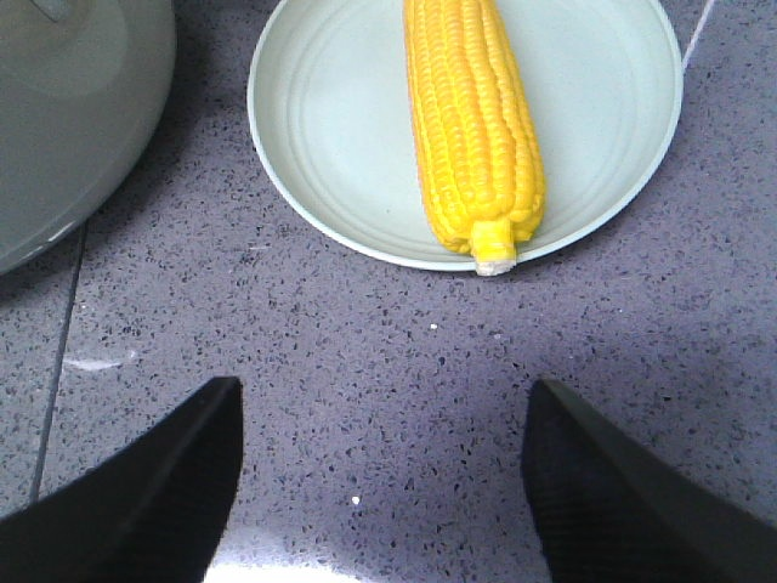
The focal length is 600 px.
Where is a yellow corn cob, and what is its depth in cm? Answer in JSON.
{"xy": [481, 176], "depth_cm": 22.2}
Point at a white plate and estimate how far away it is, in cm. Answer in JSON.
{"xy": [600, 61], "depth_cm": 28.8}
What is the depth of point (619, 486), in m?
0.081
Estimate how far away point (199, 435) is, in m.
0.093
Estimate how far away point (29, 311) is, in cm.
28.2
